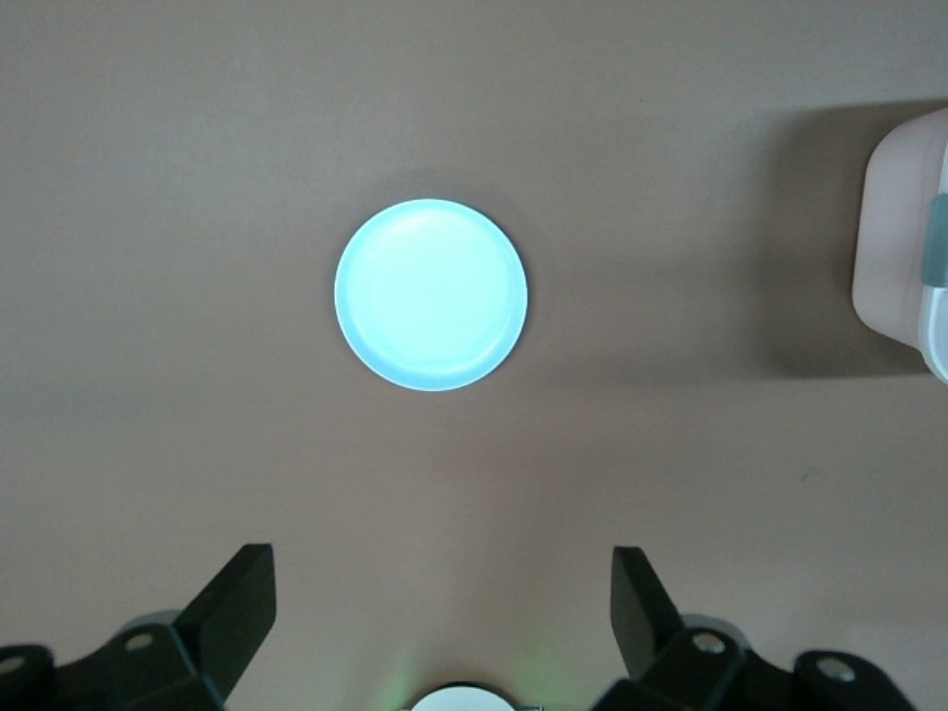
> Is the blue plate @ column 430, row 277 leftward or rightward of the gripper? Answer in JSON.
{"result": "left"}
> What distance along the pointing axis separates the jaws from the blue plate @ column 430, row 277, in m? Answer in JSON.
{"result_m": 0.409}
